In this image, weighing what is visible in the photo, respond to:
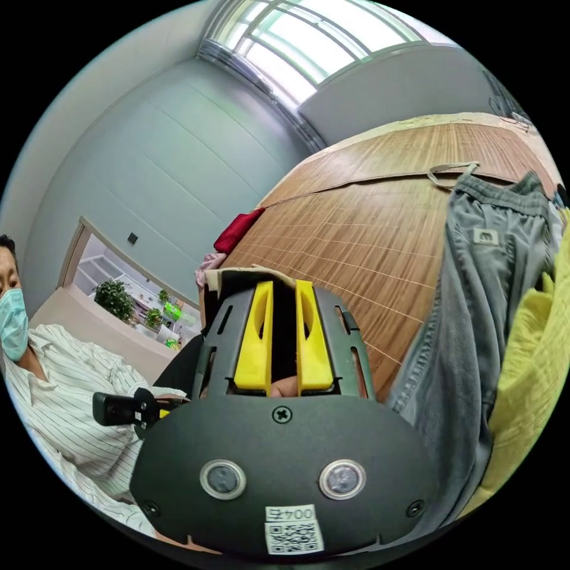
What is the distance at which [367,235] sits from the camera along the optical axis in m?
0.35

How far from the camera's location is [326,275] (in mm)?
369

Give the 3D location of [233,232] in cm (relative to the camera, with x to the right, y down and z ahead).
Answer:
(-39.7, -40.8, 111.6)

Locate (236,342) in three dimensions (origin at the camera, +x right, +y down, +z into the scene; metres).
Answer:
(-0.024, 0.025, 0.073)

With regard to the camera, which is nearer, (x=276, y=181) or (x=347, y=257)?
(x=347, y=257)

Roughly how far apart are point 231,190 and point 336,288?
2.05 metres

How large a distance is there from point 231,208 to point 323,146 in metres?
1.57

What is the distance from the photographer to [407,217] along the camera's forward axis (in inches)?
11.41

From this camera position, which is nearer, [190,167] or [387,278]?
[387,278]

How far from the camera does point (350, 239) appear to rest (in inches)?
14.94

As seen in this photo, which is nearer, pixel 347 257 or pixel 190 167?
pixel 347 257

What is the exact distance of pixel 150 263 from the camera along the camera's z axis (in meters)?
1.54

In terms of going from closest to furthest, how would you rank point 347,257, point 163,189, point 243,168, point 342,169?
point 347,257, point 342,169, point 163,189, point 243,168

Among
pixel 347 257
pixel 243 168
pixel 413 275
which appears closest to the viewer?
pixel 413 275

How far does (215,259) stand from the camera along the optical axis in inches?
43.22

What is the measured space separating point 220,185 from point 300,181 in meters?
1.27

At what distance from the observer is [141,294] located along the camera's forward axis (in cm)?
374.5

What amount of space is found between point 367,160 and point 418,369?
2.630ft

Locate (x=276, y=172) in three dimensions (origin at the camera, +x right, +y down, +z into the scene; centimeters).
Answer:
(-15.3, -161.7, 196.6)

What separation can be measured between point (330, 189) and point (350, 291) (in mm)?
524

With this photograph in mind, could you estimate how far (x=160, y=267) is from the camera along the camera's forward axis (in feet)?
5.31

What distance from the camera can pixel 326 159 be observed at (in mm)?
966

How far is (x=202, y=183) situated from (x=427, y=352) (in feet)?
7.46
